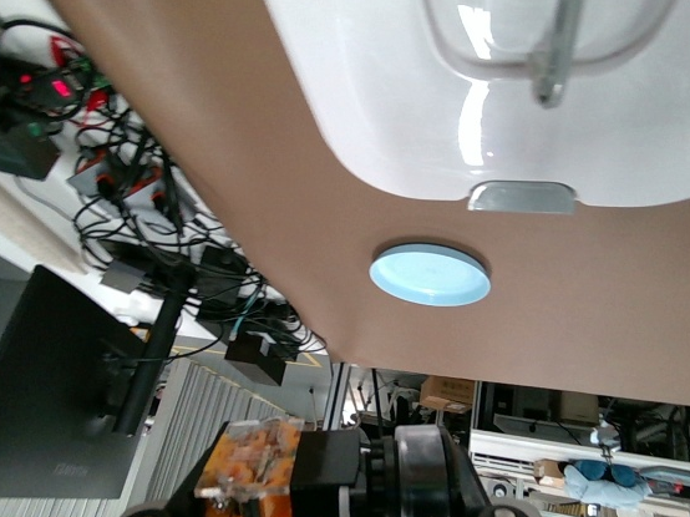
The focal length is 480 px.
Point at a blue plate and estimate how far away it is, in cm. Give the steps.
Pixel: (430, 274)
Edges: (370, 274), (488, 274)
Span in pixels = 488 - 370 = 118 px
Actual span ~ 18.7 cm
Depth = focal length * actual span / span in pixels = 480 * 18.7 / 118 = 76.1 cm
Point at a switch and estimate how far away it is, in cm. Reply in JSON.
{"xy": [522, 198], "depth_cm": 30.0}
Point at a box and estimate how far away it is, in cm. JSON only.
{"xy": [488, 101], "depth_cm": 24.3}
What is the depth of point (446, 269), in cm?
73.4
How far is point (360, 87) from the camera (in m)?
0.251
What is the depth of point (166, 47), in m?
0.445
